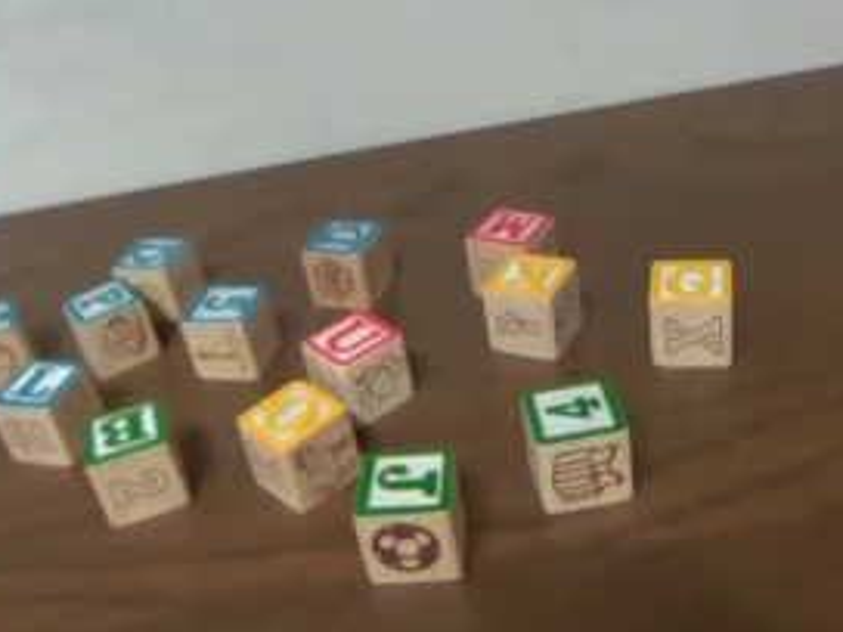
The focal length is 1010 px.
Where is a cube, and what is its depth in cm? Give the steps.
Location: (574, 413)
Edges: (570, 386), (587, 506)
Apparent size = sqrt((587 - 570)^2 + (506 - 386)^2) = 121 px
Physical size: about 4.0 cm
Depth = focal length * physical size / apparent size = 1010 * 4.0 / 121 = 33.4 cm
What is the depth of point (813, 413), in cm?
35.4
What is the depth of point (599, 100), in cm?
62.1
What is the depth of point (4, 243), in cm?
60.3
